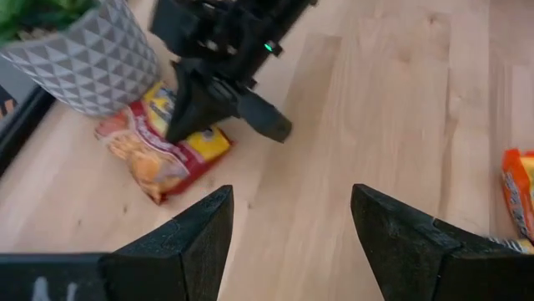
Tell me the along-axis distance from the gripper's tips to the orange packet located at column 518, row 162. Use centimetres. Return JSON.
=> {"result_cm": 14.3}
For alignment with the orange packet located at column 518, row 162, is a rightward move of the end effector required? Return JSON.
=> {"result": true}
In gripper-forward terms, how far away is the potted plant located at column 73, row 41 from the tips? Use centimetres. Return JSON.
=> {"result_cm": 16.3}
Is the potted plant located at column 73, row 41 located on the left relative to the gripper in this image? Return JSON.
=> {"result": true}
